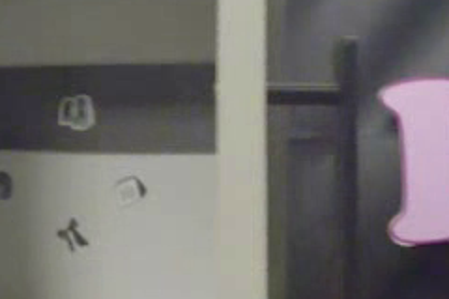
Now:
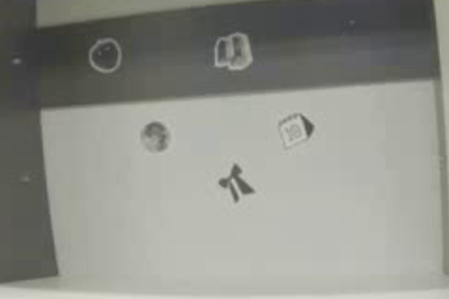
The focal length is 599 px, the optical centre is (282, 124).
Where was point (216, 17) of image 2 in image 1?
[64, 78]
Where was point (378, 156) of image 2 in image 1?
[201, 220]
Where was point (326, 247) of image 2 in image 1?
out of view
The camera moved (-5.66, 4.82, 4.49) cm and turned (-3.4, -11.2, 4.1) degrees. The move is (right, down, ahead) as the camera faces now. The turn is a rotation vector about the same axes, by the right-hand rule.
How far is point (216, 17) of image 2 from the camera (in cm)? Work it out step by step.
In image 1: (64, 78)
Lens distortion: too large to triangulate
Depth by eye ≈ 66.8 cm
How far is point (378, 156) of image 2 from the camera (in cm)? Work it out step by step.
In image 1: (201, 220)
Lens distortion: too large to triangulate
Depth by eye ≈ 64.7 cm
